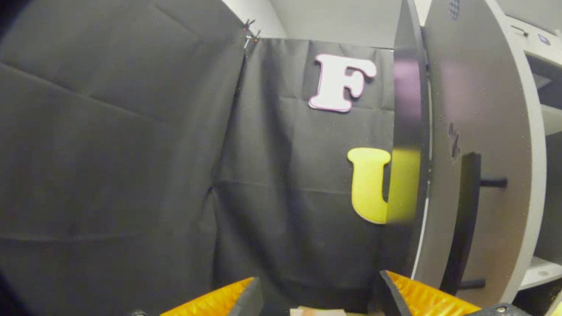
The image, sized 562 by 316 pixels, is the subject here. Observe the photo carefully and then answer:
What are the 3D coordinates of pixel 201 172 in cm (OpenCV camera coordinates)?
(-30.8, 6.2, 87.6)

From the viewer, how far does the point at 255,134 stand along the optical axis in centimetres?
98.2

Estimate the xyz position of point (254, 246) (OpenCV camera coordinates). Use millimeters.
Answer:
(-116, 399, 876)

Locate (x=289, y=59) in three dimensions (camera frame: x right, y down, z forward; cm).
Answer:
(3.0, -56.2, 109.5)

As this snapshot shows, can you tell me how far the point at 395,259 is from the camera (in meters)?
0.428

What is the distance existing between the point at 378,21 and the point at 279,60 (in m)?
2.005

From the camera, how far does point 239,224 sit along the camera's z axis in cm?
89.6

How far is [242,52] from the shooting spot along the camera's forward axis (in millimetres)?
1117

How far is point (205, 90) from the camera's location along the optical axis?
0.895 meters

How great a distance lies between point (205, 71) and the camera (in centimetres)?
88.9

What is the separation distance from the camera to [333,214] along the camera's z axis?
836 millimetres

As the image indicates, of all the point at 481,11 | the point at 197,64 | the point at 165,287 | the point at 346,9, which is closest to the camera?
the point at 481,11

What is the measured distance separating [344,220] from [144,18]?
1078mm

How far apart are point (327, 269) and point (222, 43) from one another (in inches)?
47.33

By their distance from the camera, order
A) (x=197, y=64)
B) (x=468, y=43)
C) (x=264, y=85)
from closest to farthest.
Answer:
1. (x=468, y=43)
2. (x=197, y=64)
3. (x=264, y=85)

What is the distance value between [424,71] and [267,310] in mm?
1098

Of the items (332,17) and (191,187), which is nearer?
(191,187)

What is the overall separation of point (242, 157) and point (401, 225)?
27.14 inches

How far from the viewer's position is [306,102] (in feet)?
3.291

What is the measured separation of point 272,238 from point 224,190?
0.290 m

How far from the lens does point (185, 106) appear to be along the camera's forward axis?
0.807 metres

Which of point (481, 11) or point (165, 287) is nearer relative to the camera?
point (481, 11)

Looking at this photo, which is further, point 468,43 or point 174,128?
point 174,128
